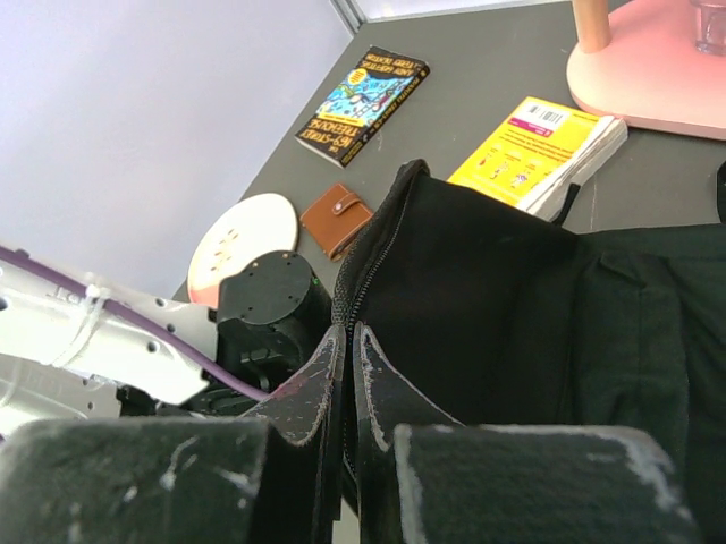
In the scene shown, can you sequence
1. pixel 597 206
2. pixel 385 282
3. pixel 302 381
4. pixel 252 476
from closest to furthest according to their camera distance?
1. pixel 252 476
2. pixel 302 381
3. pixel 385 282
4. pixel 597 206

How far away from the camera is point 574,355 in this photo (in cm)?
32.7

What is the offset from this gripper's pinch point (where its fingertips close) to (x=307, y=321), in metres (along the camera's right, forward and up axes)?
(-0.029, 0.121, -0.007)

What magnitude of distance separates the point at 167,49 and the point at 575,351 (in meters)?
0.690

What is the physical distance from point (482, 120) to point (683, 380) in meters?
0.383

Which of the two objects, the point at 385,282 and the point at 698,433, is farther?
the point at 698,433

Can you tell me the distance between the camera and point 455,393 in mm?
219

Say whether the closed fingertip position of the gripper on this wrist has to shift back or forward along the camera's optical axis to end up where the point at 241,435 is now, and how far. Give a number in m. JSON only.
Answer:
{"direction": "back", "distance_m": 0.115}

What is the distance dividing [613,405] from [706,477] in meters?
0.061

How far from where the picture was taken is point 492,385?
0.256 meters

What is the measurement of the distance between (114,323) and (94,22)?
21.12 inches

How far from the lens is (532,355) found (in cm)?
30.5

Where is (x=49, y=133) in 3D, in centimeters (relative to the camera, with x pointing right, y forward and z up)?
(-42.6, 59.6, 19.4)

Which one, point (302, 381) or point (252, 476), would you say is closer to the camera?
point (252, 476)

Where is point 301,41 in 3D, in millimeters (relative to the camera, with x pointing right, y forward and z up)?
(-112, 806, 428)

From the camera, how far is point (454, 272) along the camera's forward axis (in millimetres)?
227

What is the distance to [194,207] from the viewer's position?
0.764 meters

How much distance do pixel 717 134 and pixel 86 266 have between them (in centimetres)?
79.8

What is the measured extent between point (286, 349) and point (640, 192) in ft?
1.164

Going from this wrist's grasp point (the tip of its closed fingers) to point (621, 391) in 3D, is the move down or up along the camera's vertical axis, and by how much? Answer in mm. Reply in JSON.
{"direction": "down", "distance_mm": 59}

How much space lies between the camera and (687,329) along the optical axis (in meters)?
0.306

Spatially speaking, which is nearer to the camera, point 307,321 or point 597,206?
point 307,321

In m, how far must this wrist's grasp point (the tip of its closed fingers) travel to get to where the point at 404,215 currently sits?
0.066

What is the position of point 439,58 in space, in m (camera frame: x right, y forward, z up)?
(0.116, 0.667, 0.328)

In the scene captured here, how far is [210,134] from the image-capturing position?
2.443 feet

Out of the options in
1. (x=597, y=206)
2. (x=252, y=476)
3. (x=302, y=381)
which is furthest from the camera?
(x=597, y=206)

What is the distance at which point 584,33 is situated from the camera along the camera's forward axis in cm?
46.7
